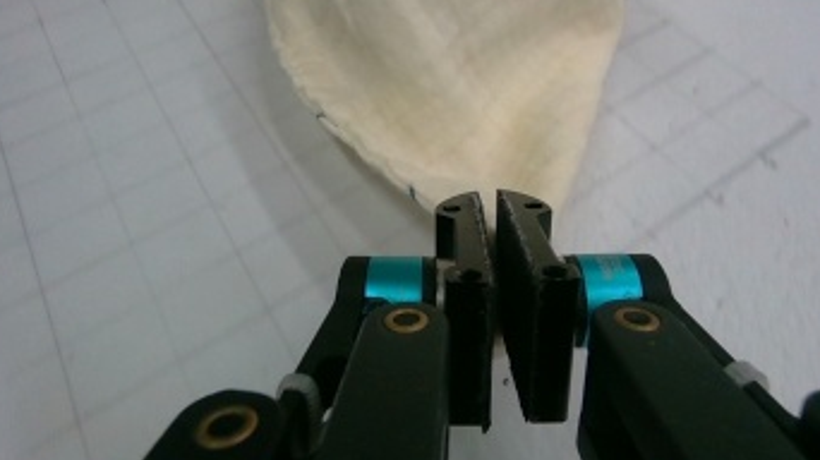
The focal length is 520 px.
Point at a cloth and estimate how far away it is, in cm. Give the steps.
Pixel: (447, 29)
Opposite edges: (288, 69), (605, 69)
Size in pixels = 605 - 288 = 317 px
True size ~ 10.3 cm
Distance = focal length * true size / size in pixels = 520 * 10.3 / 317 = 16.9 cm
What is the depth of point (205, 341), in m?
0.126
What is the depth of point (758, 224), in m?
0.140
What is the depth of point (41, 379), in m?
0.123
